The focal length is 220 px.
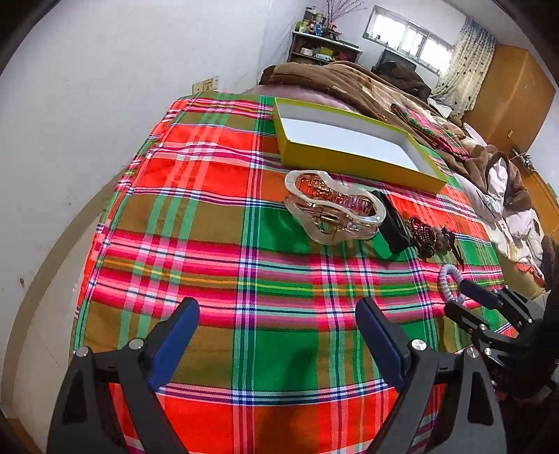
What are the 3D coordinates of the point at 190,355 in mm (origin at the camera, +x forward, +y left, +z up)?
(115, 55, -73)

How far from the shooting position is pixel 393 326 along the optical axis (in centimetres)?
7.8

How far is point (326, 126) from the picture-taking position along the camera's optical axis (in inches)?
12.60

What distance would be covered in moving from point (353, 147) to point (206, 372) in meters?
0.335

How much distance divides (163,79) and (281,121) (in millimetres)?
901

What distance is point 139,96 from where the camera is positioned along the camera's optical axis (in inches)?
24.33

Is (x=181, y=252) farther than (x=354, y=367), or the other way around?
(x=181, y=252)

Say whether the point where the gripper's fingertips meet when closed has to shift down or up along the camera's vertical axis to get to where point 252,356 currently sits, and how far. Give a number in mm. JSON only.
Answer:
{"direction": "down", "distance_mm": 40}

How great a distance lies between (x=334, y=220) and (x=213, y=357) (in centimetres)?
13.3

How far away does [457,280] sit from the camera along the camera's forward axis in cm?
19.3

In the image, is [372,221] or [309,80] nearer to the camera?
[372,221]

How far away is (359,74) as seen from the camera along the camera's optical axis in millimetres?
851

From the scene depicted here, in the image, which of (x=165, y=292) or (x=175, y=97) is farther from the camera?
(x=175, y=97)

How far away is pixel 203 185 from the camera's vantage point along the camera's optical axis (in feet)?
0.637

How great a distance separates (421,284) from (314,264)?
0.117 meters

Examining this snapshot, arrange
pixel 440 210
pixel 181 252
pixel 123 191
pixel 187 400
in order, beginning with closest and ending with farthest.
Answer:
pixel 187 400, pixel 181 252, pixel 123 191, pixel 440 210

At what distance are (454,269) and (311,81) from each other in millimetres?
544

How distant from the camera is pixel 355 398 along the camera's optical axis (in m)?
0.114

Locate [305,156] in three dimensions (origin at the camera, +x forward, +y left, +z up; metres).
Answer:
(0.223, -0.032, 0.092)

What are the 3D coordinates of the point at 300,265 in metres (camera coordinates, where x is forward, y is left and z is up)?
(0.170, -0.019, -0.020)

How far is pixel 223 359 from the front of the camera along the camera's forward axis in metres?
0.118

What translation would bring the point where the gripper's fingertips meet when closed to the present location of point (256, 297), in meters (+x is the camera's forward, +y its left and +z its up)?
(0.017, 0.014, -0.005)

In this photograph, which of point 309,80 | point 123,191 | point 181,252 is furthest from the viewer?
point 309,80

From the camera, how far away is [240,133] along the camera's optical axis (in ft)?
0.850

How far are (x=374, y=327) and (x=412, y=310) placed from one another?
0.110 m

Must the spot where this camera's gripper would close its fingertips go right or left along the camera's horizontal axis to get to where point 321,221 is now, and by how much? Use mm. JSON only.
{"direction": "right", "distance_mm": 37}

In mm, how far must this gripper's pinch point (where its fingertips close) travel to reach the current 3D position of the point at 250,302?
24
